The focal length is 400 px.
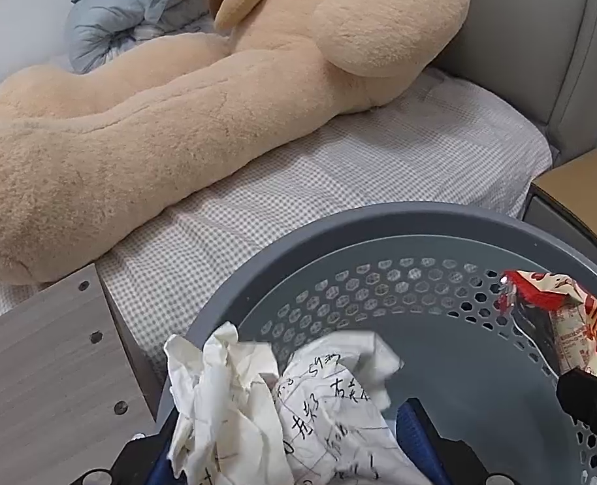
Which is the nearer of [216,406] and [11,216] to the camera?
[216,406]

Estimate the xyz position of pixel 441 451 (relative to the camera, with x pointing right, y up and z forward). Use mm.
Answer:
(33, -47, 79)

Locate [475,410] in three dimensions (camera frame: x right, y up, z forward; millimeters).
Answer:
(146, -132, 282)

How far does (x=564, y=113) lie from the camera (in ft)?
1.97

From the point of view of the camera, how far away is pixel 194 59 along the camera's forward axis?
0.62 metres

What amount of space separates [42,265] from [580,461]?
45.8cm

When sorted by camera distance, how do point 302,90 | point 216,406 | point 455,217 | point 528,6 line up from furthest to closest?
1. point 528,6
2. point 302,90
3. point 455,217
4. point 216,406

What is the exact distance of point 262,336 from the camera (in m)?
0.22

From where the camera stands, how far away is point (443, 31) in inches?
16.46

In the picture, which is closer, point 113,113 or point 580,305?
point 580,305

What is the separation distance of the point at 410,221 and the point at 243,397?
0.17m

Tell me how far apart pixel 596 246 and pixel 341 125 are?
0.43 m

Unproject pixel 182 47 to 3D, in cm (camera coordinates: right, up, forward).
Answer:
(-19.8, 34.7, 62.4)

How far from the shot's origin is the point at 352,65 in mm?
429

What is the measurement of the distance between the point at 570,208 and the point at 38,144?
0.68 meters

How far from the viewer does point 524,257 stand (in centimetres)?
21.8

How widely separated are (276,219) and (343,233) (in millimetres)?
217

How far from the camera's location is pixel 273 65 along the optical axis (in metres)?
0.48

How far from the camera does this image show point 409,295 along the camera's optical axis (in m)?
0.27

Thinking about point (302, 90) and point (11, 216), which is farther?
point (302, 90)

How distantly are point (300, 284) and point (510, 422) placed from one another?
0.20 meters

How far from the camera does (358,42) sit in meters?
0.40

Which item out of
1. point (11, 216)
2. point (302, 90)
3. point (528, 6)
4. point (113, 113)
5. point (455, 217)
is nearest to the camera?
point (455, 217)
